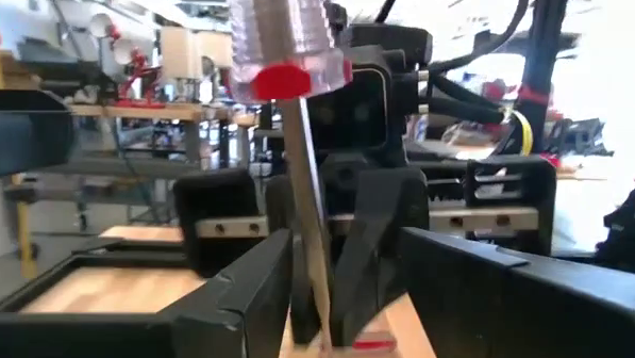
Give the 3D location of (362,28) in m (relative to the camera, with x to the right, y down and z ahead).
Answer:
(0.029, -0.097, 0.222)

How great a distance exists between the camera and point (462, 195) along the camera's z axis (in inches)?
6.83

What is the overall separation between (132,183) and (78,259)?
6.158 feet

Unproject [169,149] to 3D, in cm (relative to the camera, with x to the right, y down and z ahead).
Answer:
(-100.3, -19.8, 234.3)

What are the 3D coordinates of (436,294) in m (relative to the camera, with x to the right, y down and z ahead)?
(0.028, 0.027, 0.080)

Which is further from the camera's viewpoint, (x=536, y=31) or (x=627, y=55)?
(x=627, y=55)

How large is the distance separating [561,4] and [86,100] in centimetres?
225.0

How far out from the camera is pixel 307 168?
0.110m

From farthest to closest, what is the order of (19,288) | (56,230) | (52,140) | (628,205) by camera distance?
(56,230)
(628,205)
(19,288)
(52,140)

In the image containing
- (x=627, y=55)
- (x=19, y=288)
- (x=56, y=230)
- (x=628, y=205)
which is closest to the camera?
(x=19, y=288)

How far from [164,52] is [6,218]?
1610mm

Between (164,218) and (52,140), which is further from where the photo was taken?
(164,218)

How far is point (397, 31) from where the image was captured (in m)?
0.223

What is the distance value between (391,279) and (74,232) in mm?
3220

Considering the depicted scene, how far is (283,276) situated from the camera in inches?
3.39

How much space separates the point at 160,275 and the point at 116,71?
1.790 meters

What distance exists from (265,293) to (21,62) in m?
2.546

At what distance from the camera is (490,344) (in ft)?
0.196

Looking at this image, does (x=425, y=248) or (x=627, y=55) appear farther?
(x=627, y=55)

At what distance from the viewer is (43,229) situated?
2.711 metres

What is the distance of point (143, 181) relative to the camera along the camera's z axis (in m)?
2.239

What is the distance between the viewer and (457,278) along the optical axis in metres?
0.072

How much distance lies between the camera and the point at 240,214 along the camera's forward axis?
19.1 centimetres
